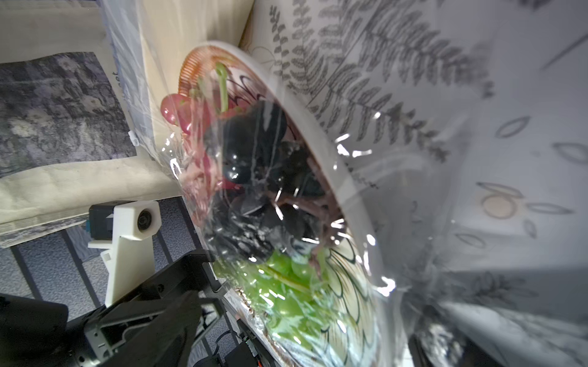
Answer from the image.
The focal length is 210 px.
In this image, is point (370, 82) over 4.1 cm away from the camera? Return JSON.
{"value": true}
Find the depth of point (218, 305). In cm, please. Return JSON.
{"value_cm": 15.8}
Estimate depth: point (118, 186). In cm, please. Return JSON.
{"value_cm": 38.6}
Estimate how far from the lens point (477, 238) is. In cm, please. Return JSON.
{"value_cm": 7.0}
